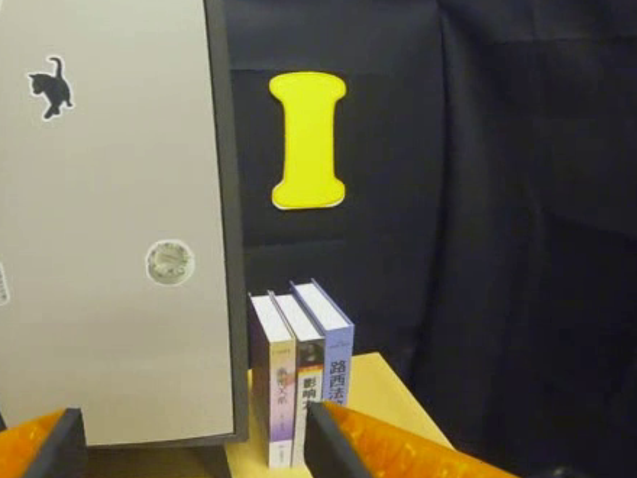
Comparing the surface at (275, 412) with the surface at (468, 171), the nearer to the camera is the surface at (275, 412).
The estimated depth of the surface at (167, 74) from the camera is 0.333 m.
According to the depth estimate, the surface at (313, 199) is 0.905 m from the camera.
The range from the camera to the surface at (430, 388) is 1.166 m.
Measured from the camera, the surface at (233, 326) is 0.431 m away.
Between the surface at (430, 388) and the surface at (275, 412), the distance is 0.752 m.
